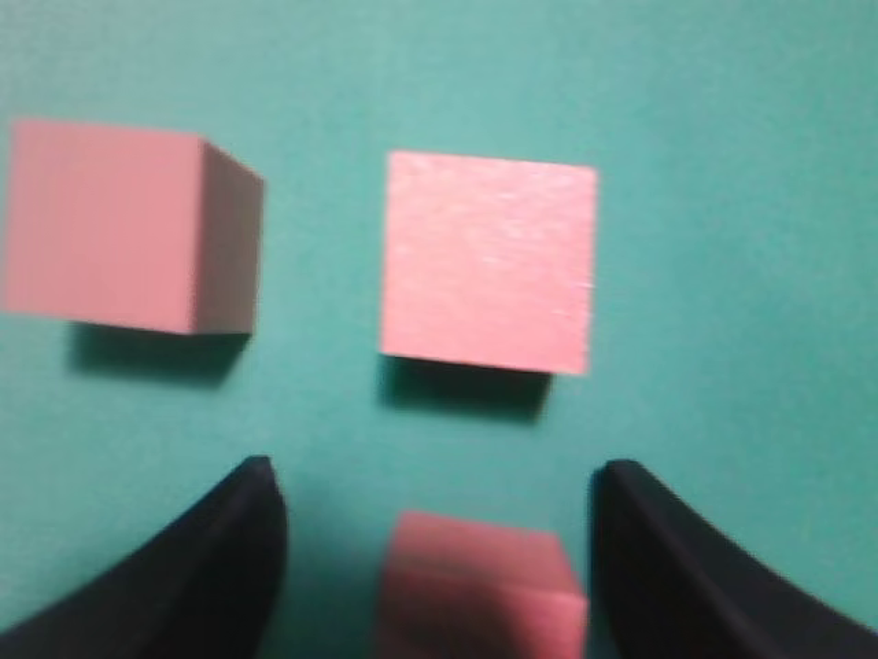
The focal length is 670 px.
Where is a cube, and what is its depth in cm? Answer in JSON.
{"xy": [480, 582], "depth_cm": 9.6}
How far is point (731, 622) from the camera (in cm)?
7.1
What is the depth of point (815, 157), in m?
0.122
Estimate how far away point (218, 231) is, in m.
0.107
